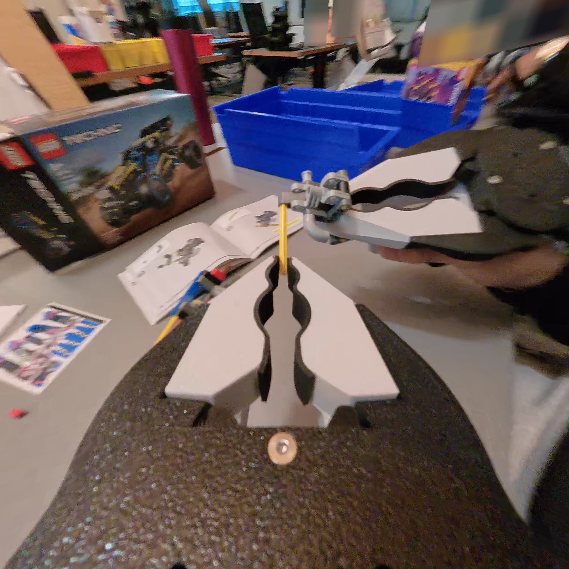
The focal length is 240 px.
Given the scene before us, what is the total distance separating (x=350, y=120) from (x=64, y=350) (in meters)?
0.603

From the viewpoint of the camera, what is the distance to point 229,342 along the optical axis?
0.080 metres

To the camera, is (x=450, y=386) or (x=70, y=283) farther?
(x=70, y=283)

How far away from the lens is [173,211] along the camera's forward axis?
14.60 inches

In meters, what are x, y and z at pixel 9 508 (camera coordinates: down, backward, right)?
(0.145, -0.155, -0.178)

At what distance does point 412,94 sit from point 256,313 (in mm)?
753

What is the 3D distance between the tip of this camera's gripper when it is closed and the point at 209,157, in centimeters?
51.5

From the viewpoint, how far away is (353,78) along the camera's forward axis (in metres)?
1.014

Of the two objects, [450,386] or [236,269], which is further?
[236,269]

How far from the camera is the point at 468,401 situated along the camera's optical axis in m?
0.184

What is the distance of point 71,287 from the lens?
0.287 meters

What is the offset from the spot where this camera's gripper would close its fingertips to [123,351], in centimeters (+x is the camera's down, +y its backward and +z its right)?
(7.8, -7.4, -15.2)

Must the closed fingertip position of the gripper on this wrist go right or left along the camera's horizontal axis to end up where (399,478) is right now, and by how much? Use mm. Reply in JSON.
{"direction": "right", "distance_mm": 22}

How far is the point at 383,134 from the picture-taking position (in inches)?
18.81

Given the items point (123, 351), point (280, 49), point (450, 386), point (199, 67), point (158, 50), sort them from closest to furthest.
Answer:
point (450, 386) → point (123, 351) → point (199, 67) → point (158, 50) → point (280, 49)

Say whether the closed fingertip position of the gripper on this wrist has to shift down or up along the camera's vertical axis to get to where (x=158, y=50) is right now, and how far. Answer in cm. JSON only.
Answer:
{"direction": "up", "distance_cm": 142.4}

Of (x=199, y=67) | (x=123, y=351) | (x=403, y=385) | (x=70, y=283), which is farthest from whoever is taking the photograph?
(x=199, y=67)

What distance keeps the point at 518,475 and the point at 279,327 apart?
0.221 metres

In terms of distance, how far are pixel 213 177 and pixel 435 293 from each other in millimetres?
436

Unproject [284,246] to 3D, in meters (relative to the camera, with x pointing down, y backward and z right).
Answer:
(-0.024, -0.148, 0.000)

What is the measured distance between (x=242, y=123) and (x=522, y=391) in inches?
20.76

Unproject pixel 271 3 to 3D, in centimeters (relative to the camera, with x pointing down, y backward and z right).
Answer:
(-572.8, -486.5, -26.3)

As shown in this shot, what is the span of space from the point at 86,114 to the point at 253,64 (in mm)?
3623

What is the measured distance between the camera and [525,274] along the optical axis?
178 millimetres

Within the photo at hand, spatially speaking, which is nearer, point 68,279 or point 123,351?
point 123,351

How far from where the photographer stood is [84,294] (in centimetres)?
27.8

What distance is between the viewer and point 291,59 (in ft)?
8.935
